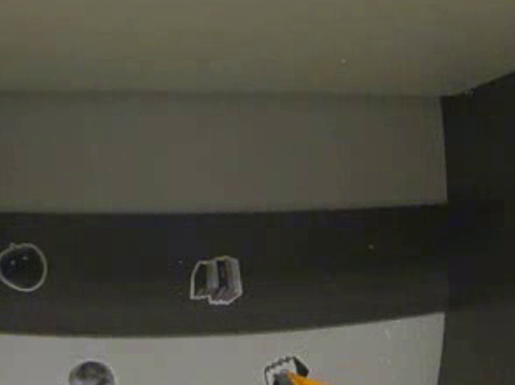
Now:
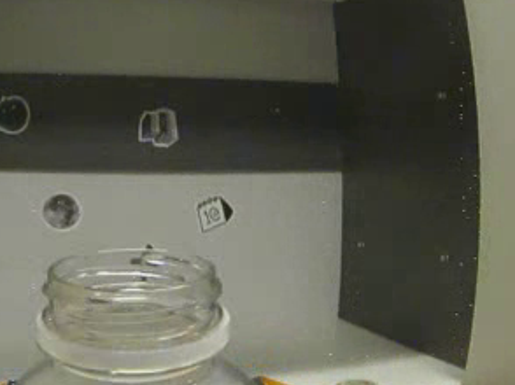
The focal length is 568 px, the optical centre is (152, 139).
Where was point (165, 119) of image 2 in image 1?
[225, 270]
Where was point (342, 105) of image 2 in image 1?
[455, 237]
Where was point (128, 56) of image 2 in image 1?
[176, 185]
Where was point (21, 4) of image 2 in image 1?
[29, 114]
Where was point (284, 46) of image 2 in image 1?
[378, 160]
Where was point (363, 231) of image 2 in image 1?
out of view
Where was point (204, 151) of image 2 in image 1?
[274, 306]
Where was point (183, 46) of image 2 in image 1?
[249, 167]
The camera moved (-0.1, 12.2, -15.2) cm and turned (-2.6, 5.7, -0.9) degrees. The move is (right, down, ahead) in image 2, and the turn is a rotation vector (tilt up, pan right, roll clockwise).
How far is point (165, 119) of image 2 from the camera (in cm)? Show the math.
Match in image 1: (225, 270)
Lens distortion: too large to triangulate
Depth by eye ~ 60.3 cm
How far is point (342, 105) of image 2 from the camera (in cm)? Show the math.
Match in image 1: (455, 237)
Lens distortion: too large to triangulate
Depth by eye ~ 63.4 cm
